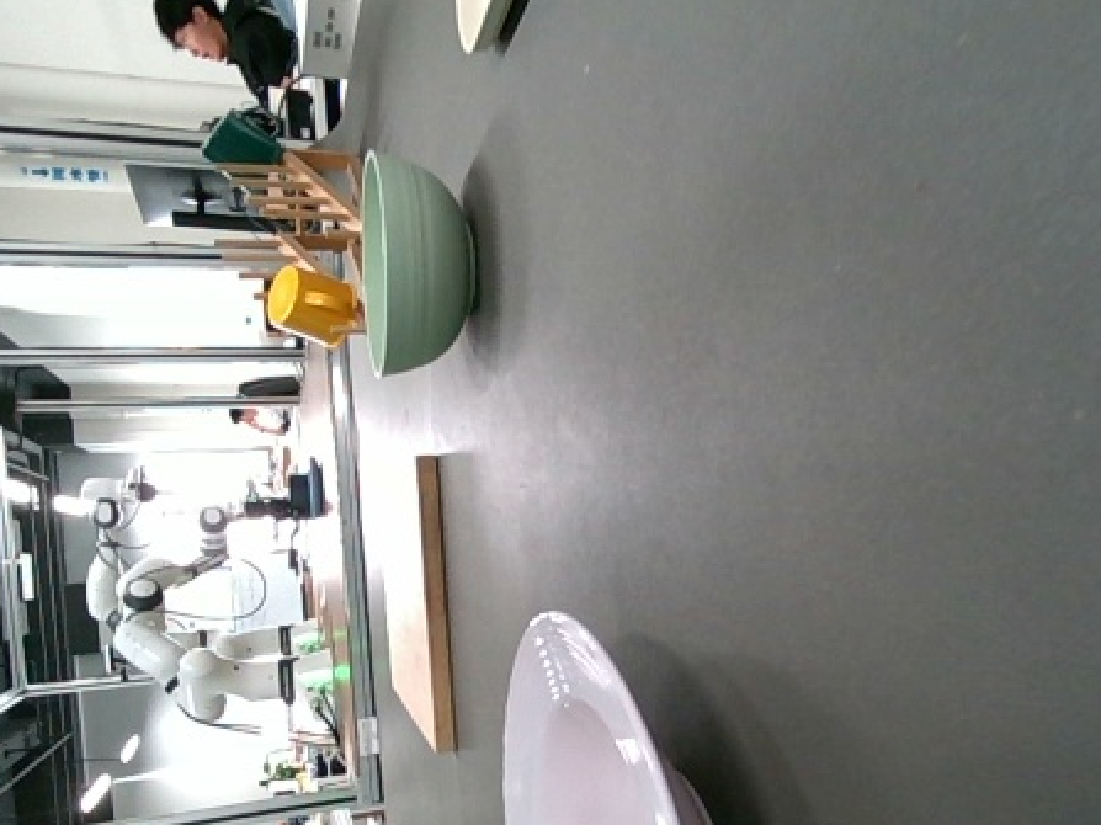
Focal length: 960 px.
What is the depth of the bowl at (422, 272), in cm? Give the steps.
Actual size ≈ 11.2 cm
Opposite edges: (419, 168), (419, 365)
Size in the image = 365 - 168 = 197 px
Depth = focal length * actual size / size in the image = 960 * 11.2 / 197 = 54.6 cm
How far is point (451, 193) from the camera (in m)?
0.616
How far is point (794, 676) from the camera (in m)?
0.248
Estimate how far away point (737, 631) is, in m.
0.275
